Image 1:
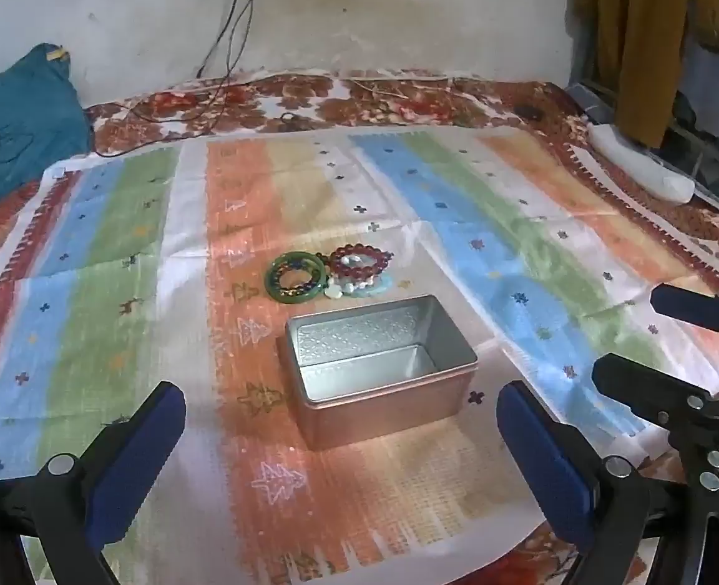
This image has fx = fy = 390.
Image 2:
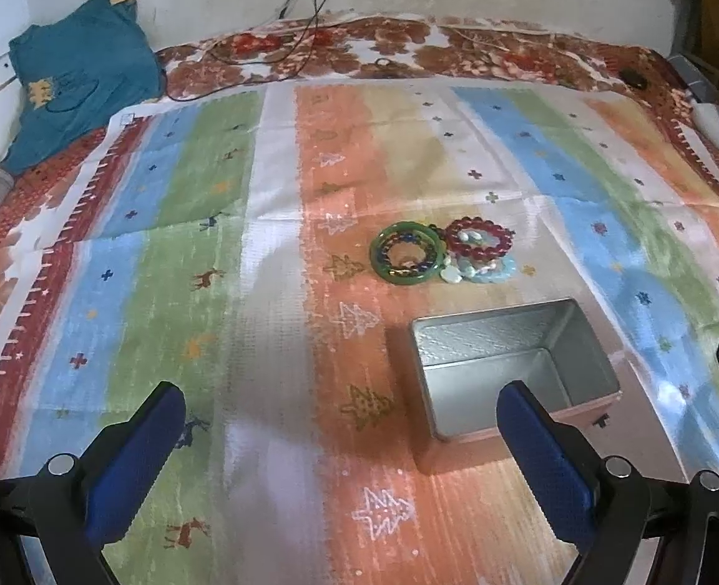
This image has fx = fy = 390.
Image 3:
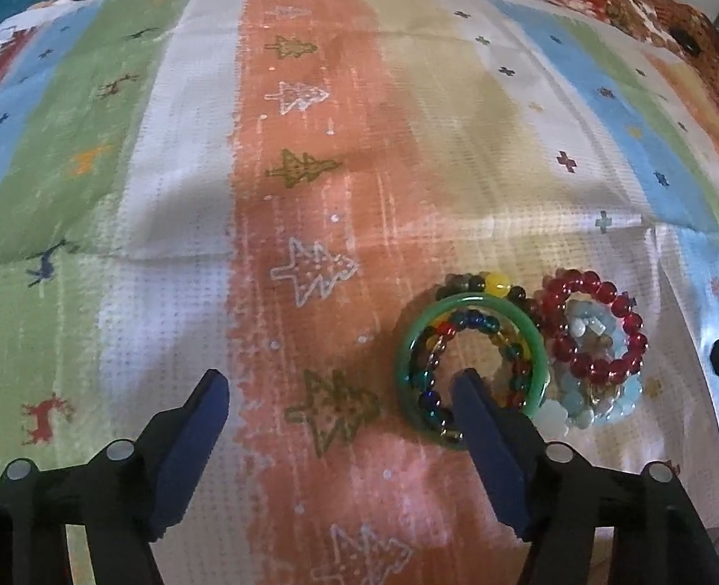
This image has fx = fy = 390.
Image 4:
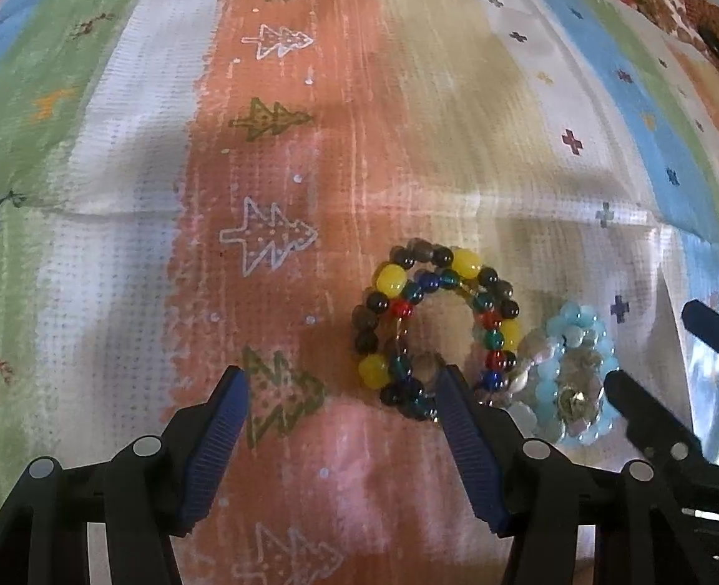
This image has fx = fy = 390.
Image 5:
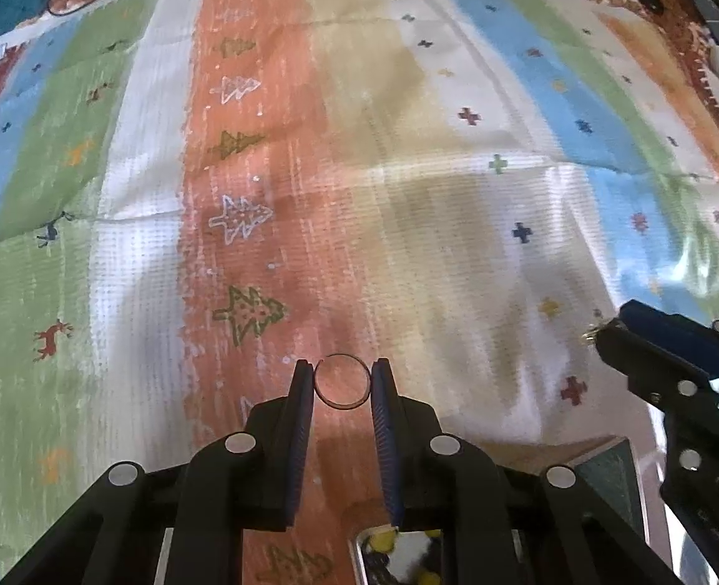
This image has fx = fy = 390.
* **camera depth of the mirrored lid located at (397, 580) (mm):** 165
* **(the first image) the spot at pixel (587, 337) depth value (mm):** 413
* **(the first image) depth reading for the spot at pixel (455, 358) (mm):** 329
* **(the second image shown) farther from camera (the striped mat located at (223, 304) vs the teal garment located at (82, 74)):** teal garment
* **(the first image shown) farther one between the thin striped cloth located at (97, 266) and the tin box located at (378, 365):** thin striped cloth
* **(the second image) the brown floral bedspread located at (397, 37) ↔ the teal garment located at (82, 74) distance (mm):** 779
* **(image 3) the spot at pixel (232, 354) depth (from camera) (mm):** 159
